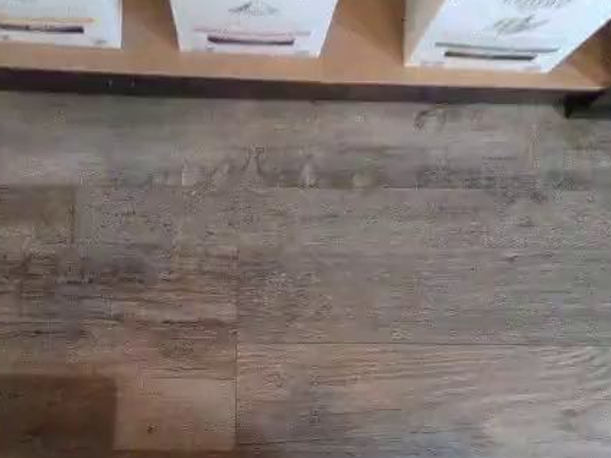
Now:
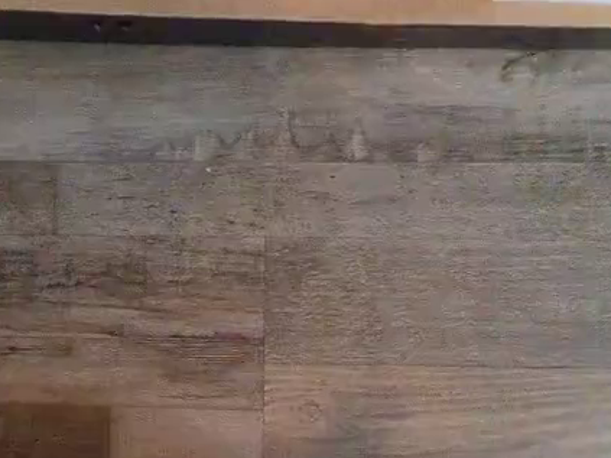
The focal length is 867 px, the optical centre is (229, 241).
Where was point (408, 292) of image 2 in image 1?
[347, 287]
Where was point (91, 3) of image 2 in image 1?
[107, 65]
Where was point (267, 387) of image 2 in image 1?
[240, 361]
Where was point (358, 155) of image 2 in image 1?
[309, 182]
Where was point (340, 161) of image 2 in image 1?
[294, 186]
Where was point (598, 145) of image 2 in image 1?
[489, 175]
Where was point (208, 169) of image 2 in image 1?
[193, 193]
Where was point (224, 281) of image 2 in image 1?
[205, 278]
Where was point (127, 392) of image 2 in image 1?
[129, 366]
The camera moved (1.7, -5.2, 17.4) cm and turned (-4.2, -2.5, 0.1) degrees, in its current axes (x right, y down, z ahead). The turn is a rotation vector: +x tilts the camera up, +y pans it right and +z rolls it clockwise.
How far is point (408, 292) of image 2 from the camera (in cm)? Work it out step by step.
Match in image 1: (347, 287)
Lens distortion: small
Without the rotation = (347, 287) rotated by (4.2, 2.5, -0.1) degrees = (386, 223)
Disparity in y = 223 − 292 = -69 px
Pixels from centre = 223 − 241 = -18 px
Depth = (focal length × move down − pixels from centre × move ahead) ÷ disparity = (867 × (-5.2) − (-18) × 17.4) ÷ (-69) = (-4508.4 − (-313.2)) ÷ (-69) = -4195.2 ÷ (-69) = 60.8 cm
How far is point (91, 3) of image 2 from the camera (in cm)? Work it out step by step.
Match in image 1: (107, 65)
Lens distortion: small
Without the rotation = (107, 65) rotated by (4.2, 2.5, -0.1) degrees = (143, -1)
Disparity in x = 143 − 91 = 52 px
Pixels from centre = 143 − 229 = -86 px
Depth = (focal length × move right − pixels from centre × move ahead) ÷ disparity = (867 × 1.7 − (-86) × 17.4) ÷ 52 = (1473.9 − (-1496.4)) ÷ 52 = 2970.3 ÷ 52 = 57.1 cm
